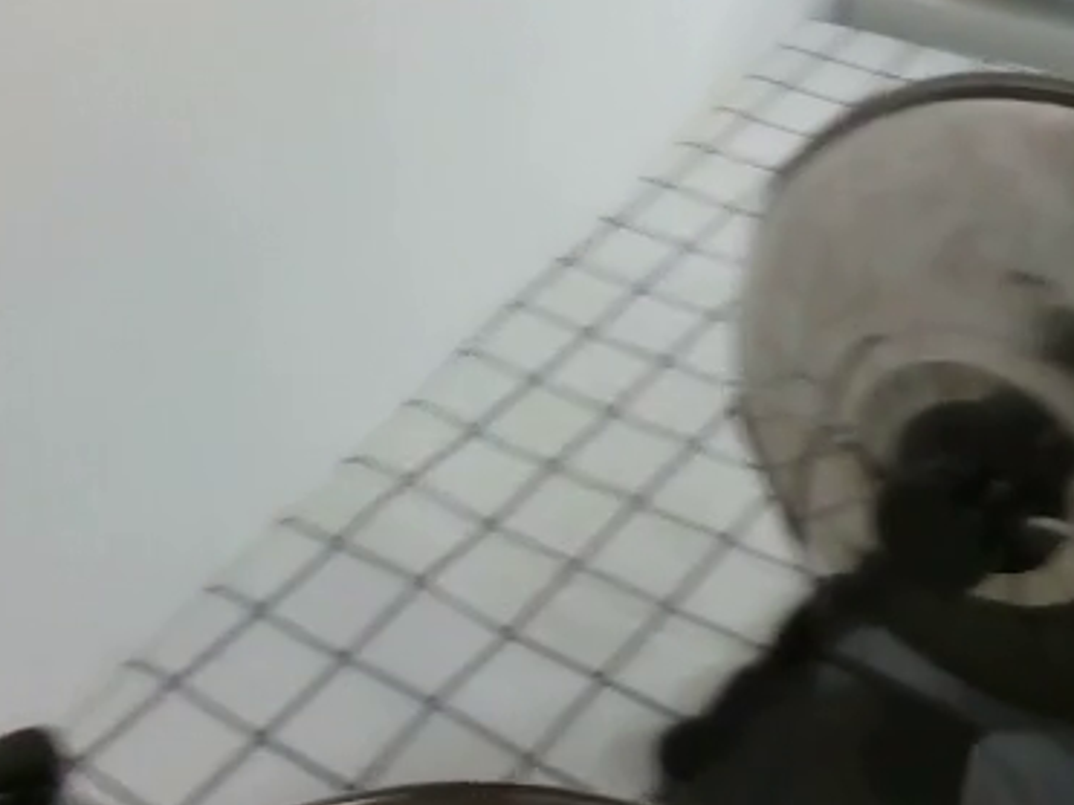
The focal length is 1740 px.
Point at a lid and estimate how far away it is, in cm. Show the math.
Position in the image: (1023, 273)
Opposite edges: (1045, 79), (1045, 603)
Size in pixels = 603 − 79 = 524 px
True size ≈ 15.2 cm
Distance from the camera = focal length × true size / size in pixels = 1740 × 15.2 / 524 = 50.5 cm
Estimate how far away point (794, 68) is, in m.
1.057
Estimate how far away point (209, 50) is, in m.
0.588
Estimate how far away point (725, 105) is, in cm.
101.5
